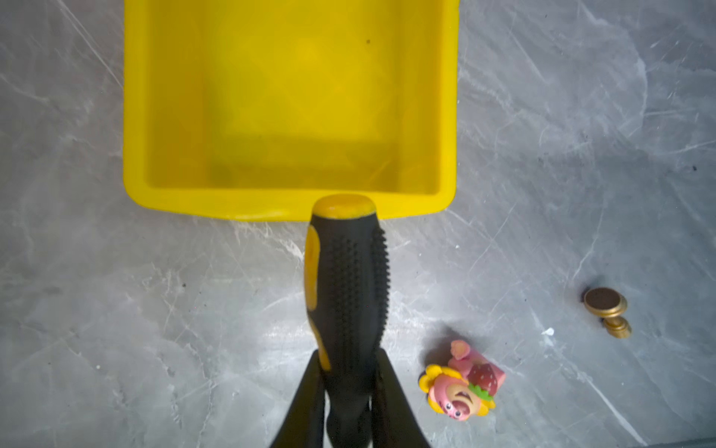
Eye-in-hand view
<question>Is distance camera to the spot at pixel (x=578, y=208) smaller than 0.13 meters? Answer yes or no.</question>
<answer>no</answer>
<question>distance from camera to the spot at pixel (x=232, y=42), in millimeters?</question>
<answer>198 millimeters</answer>
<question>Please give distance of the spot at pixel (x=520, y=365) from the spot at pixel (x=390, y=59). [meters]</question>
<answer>0.297 meters</answer>
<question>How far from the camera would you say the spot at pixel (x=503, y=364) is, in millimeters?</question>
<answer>246 millimeters</answer>
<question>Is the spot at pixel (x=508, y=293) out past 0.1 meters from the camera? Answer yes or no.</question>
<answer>yes</answer>
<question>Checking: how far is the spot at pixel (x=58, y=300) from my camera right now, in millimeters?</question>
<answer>190 millimeters</answer>
